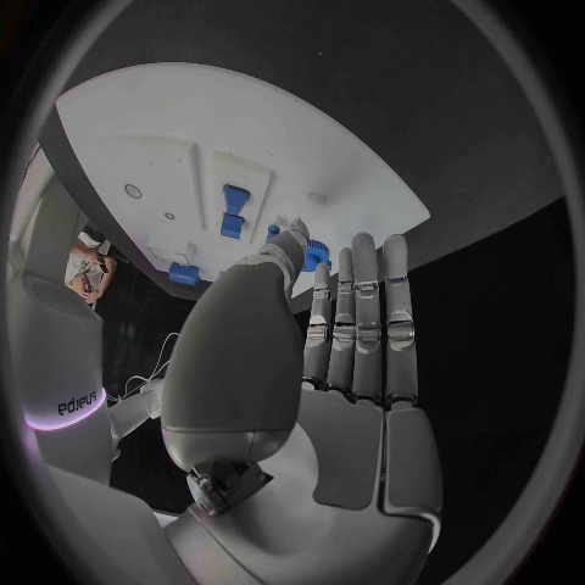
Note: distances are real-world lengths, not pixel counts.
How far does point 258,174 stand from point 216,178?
37mm

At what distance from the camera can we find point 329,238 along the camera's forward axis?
0.652 ft

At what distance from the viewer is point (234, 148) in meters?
0.10

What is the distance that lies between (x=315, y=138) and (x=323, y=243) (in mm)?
122

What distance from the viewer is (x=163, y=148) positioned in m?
0.09

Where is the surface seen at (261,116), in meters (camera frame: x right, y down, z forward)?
(-0.021, -0.090, 0.082)

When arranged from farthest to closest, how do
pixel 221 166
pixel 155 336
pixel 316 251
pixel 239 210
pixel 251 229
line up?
1. pixel 155 336
2. pixel 316 251
3. pixel 251 229
4. pixel 239 210
5. pixel 221 166

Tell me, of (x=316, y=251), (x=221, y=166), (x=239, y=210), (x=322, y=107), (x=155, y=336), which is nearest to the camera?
(x=322, y=107)

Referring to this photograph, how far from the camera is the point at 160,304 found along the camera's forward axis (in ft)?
4.70

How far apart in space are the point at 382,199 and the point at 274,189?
3.86 inches

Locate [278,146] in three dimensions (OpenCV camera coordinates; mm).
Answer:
(-12, -84, 101)

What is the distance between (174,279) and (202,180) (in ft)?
0.81

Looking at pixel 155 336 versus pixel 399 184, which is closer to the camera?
pixel 399 184

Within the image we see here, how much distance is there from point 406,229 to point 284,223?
0.463 ft

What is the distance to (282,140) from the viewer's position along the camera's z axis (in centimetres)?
9.7

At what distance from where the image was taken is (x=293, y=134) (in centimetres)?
9.3

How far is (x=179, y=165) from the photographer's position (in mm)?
100

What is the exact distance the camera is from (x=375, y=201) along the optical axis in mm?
137

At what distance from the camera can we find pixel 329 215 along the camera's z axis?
163 mm

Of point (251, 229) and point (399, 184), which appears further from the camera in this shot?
point (251, 229)

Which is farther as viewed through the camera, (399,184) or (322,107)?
(399,184)

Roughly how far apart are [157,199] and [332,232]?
197 millimetres

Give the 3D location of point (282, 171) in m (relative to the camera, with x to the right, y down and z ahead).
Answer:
(-0.010, -0.079, 0.120)
